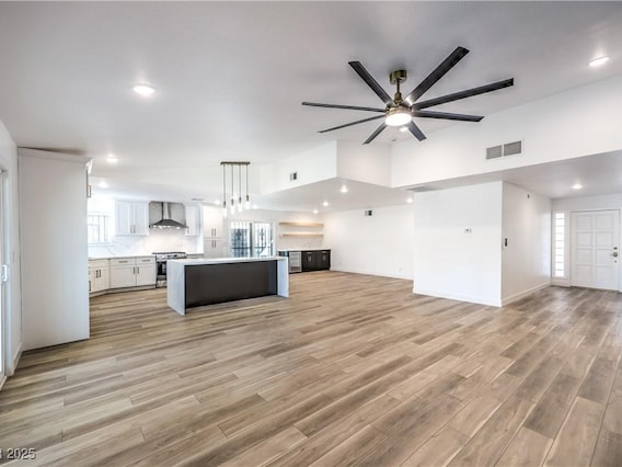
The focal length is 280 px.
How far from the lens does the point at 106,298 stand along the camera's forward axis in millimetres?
6656

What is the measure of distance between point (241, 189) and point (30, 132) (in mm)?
3967

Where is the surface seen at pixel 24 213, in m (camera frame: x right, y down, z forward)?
(-3.50, -0.25, 3.67)

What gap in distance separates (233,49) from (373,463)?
10.2ft

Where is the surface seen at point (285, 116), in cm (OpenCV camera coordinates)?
(-32, -152, 374)

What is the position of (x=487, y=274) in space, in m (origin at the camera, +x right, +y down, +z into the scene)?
(3.49, 0.81, 5.43)

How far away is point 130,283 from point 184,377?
5.69m

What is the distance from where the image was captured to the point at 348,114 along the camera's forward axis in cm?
375

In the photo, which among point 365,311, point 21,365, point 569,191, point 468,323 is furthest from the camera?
point 569,191

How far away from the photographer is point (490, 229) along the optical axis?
17.6 feet

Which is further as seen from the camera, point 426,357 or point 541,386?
point 426,357

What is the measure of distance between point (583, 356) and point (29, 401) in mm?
5521

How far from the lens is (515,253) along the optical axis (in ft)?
18.7

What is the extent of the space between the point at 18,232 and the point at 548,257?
10.4m

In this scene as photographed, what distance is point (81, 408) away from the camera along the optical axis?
7.92 ft

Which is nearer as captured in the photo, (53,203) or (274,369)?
(274,369)

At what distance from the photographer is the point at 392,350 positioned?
3375 millimetres

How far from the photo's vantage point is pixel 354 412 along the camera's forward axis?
7.25 ft

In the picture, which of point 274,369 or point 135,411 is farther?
point 274,369

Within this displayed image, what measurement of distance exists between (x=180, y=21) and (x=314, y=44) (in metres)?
0.98

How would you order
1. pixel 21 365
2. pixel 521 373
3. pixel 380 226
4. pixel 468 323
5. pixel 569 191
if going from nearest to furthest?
pixel 521 373 → pixel 21 365 → pixel 468 323 → pixel 569 191 → pixel 380 226

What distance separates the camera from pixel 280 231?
37.4 ft

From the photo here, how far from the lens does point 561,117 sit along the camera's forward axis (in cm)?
355
